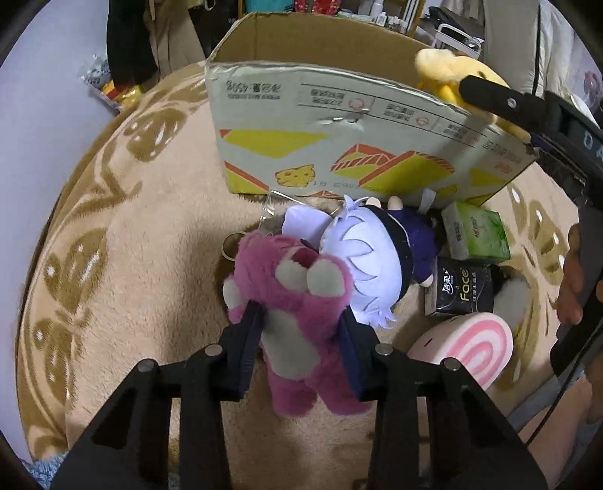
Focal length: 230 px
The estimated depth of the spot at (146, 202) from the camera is 7 in.
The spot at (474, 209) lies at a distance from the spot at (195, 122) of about 12 in.
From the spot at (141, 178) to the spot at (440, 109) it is 10 in.
